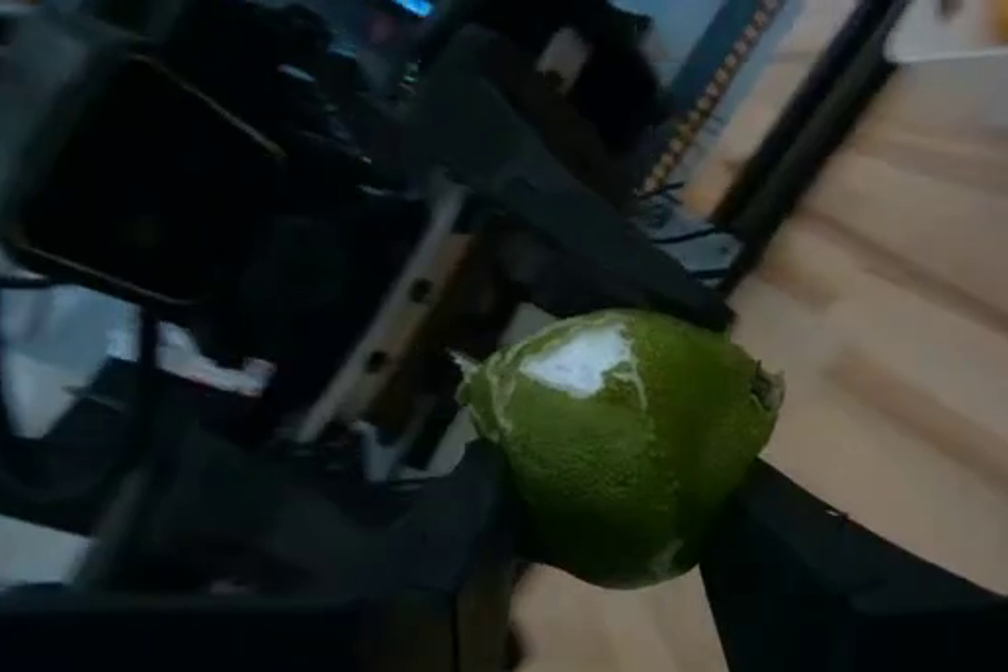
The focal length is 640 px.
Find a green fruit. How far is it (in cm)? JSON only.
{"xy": [624, 403], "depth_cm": 8.5}
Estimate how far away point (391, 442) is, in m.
0.171
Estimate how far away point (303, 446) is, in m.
0.157
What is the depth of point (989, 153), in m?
0.371
